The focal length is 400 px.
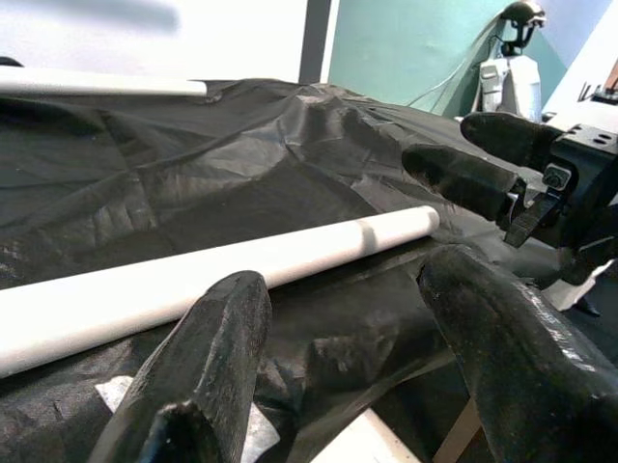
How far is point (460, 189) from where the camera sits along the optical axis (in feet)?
0.674

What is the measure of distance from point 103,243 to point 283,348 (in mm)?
137

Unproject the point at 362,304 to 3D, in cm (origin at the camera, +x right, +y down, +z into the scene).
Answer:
(2.9, 4.3, 23.0)

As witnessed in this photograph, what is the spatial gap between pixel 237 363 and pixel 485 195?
0.165m

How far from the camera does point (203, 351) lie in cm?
6.5

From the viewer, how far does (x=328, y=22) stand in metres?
0.974

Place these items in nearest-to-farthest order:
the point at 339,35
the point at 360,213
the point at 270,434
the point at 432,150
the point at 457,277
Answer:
the point at 457,277, the point at 270,434, the point at 432,150, the point at 360,213, the point at 339,35

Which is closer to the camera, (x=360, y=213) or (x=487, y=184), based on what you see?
(x=487, y=184)

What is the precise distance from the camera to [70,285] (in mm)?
163

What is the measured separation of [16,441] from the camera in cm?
13.4

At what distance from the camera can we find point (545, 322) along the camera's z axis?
0.066m

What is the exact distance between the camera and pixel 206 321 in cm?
7.3

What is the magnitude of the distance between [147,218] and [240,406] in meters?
0.233

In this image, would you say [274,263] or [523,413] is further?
[274,263]

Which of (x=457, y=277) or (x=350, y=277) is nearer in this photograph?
(x=457, y=277)

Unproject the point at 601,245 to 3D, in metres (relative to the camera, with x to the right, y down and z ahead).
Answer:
(0.135, 0.007, 0.183)

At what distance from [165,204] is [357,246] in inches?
5.96

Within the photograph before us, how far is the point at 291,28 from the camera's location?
0.925 m

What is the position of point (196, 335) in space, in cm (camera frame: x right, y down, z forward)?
(-2.1, 1.9, 6.9)

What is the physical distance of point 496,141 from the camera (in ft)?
0.809

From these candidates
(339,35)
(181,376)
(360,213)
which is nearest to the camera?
(181,376)

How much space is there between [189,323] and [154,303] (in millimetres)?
113

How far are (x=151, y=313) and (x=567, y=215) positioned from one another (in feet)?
0.652
